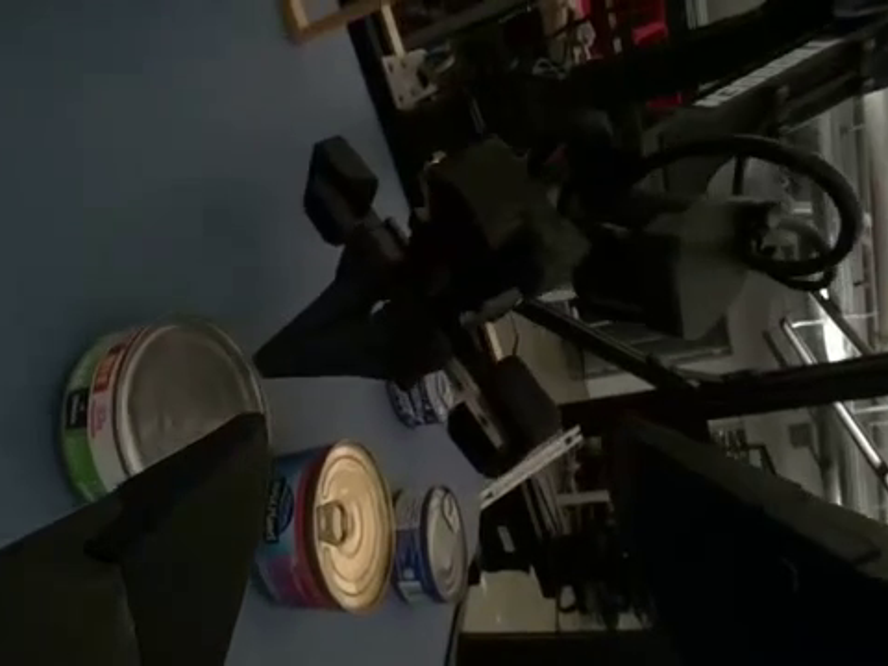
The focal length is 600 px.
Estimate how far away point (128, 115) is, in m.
0.281
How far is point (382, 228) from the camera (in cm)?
28.8
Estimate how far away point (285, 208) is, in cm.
39.7
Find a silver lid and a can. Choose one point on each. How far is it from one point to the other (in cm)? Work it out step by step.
Silver lid: at (187, 387), depth ≈ 24.0 cm
Can: at (328, 544), depth ≈ 27.9 cm
Gap across the image ≈ 9.3 cm
Depth gap = 27.9 - 24.0 = 3.9 cm
Total distance = sqrt(gap across the image^2 + depth gap^2) = sqrt(9.3^2 + 3.9^2) = 10.1 cm
